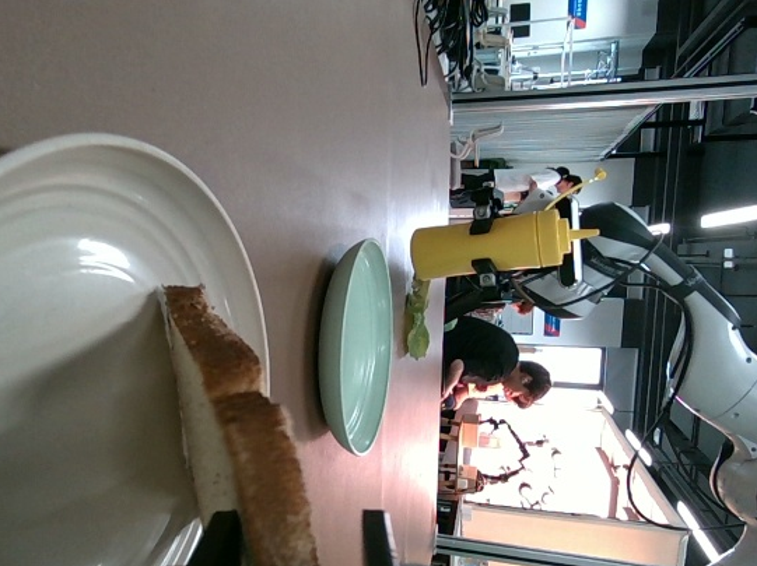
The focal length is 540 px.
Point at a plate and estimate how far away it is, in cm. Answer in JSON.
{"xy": [357, 319], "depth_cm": 54.7}
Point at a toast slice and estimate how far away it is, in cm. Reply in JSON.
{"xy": [239, 447], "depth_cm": 14.2}
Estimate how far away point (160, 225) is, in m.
0.21
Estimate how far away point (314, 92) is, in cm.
40.9
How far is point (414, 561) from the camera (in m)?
1.12
